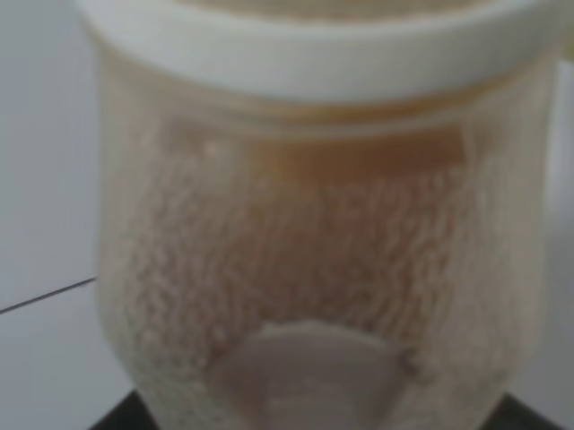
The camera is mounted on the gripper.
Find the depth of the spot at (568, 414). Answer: ~15.7 cm
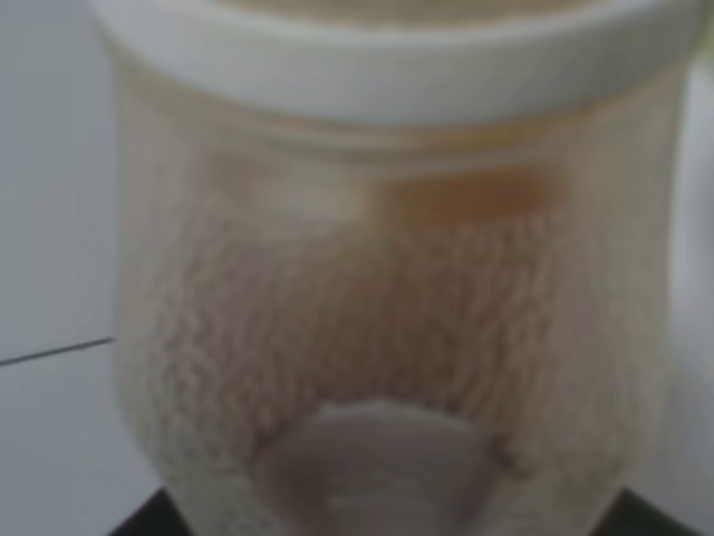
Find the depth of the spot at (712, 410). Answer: ~16.3 cm
